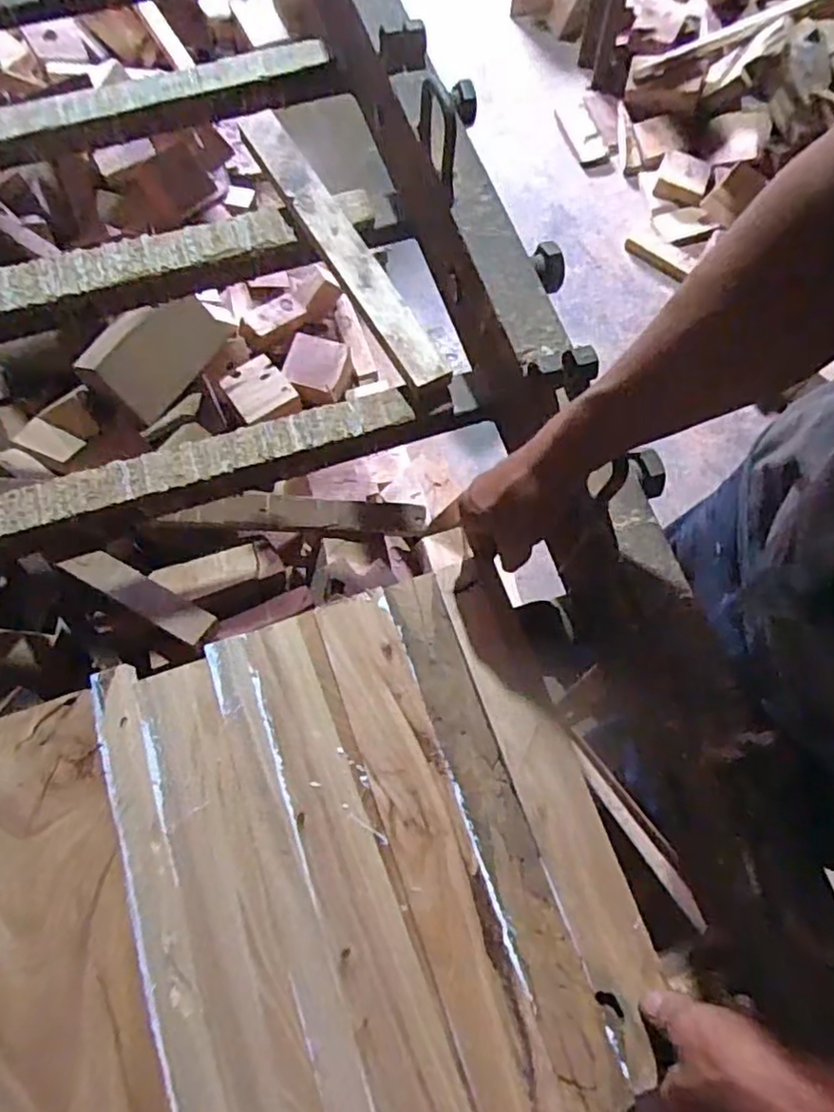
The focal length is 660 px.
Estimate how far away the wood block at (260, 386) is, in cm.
123.2
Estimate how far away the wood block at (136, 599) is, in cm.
93.9
